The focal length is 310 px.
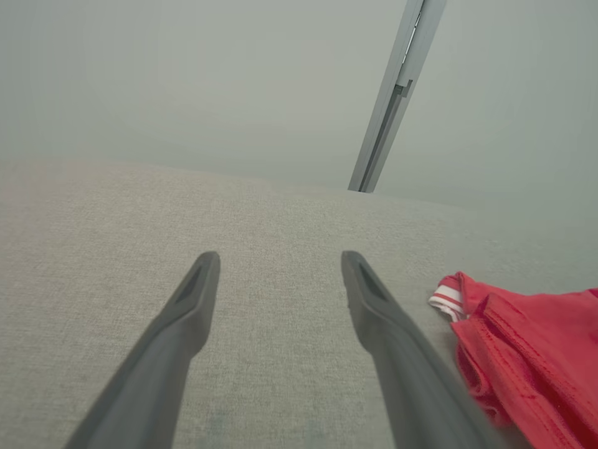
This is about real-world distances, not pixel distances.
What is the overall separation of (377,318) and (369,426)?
12.1 cm

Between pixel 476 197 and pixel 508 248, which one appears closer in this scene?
pixel 508 248

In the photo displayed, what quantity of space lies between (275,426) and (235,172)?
1.975 ft

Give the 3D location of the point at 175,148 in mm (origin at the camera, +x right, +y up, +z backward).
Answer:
(-271, 165, -657)

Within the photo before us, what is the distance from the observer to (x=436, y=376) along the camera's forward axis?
0.209ft

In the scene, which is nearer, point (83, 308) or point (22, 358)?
point (22, 358)

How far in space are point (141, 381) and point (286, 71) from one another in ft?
2.063

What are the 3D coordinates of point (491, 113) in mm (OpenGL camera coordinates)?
(423, 244, -680)

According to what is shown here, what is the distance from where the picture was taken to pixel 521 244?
0.385 meters

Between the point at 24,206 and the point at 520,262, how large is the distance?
50.4 centimetres

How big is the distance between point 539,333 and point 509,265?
0.127 metres

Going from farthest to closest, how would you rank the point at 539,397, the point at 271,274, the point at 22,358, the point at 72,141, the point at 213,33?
the point at 72,141
the point at 213,33
the point at 271,274
the point at 539,397
the point at 22,358

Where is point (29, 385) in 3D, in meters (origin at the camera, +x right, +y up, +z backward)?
(-0.136, -0.082, -0.145)

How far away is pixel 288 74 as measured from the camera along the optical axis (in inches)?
23.53

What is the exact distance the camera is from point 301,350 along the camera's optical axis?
0.633 ft

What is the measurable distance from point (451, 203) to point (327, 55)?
0.481m

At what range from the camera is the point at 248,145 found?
0.671m

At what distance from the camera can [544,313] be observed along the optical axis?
23.3cm

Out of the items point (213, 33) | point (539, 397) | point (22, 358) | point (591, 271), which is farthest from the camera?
point (213, 33)

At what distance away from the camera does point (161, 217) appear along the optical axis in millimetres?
283

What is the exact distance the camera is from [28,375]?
0.149 metres

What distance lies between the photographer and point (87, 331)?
17.5cm

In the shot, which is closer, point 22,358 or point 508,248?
point 22,358
